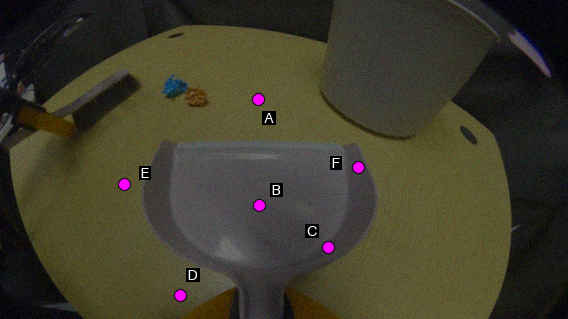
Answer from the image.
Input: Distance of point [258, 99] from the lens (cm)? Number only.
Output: 28.1
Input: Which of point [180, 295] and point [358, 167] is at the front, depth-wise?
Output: point [180, 295]
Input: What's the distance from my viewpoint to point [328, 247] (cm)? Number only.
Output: 15.2
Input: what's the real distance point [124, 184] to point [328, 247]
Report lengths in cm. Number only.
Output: 21.3
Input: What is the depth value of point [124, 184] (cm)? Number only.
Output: 18.2
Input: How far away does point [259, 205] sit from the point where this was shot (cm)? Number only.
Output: 17.2
